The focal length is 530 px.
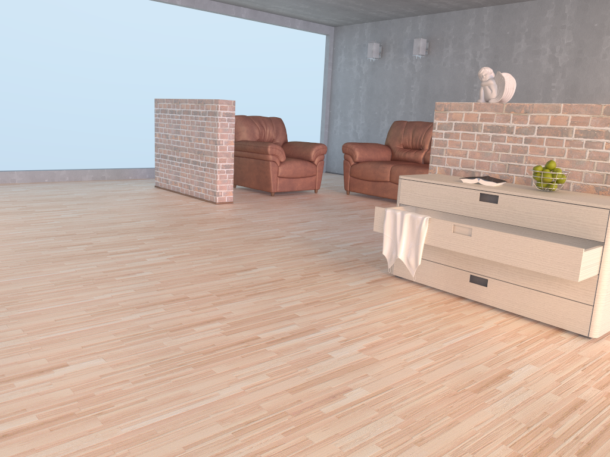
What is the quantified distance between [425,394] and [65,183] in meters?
5.74

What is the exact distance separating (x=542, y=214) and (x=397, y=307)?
0.81 meters

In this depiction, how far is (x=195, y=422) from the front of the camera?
1.57m

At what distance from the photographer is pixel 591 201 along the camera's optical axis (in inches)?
92.8

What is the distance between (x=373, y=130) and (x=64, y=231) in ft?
18.6

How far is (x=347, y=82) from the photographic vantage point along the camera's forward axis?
29.0ft

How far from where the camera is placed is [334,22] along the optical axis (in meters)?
8.58

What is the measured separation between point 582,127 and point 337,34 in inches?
270

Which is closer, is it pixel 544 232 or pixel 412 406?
pixel 412 406

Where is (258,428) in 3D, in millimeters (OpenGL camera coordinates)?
(-139, -592, -1565)

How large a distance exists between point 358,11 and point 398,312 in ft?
20.1

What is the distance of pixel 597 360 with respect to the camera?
2.16 m

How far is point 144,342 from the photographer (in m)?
2.10

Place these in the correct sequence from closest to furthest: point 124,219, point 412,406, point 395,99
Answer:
point 412,406, point 124,219, point 395,99

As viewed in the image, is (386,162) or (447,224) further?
(386,162)

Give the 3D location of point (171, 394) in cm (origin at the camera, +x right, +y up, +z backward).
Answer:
(-44, -54, -173)

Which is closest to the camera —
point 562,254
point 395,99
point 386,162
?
point 562,254

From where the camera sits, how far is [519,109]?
9.72 feet

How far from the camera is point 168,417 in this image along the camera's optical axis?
1.60 metres

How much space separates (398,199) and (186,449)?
79.2 inches

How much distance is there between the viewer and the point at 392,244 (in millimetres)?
2869

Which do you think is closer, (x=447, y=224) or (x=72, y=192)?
(x=447, y=224)

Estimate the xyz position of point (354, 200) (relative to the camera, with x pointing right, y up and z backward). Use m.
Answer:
(0.59, 0.34, -6.26)
